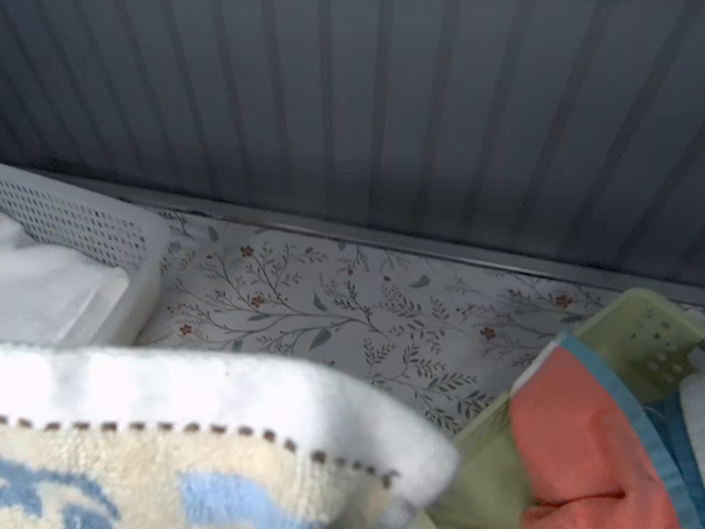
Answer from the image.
Q1. Give the pixel coordinates of the coral towel.
A1. (587,480)

Q2. Which is farther out, the spot at pixel (403,200) or the spot at pixel (240,526)?
A2. The spot at pixel (403,200) is further.

Q3. Where in the image do you see the green basket, and how far from the camera (in mm)?
A3. (655,335), 487 mm

